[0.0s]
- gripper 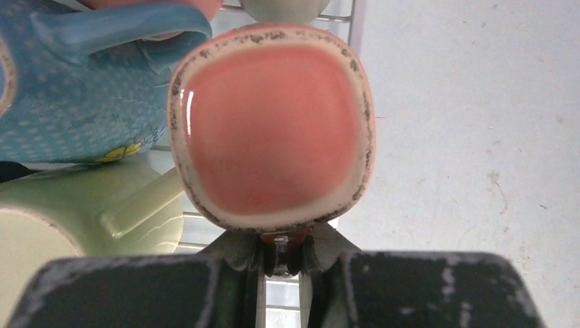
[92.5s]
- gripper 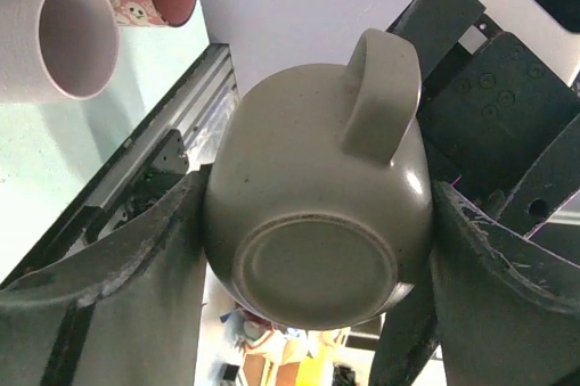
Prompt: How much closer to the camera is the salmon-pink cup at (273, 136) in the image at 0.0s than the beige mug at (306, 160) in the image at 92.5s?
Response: 0.032 m

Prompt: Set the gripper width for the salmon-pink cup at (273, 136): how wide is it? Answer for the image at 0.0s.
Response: 0.055 m

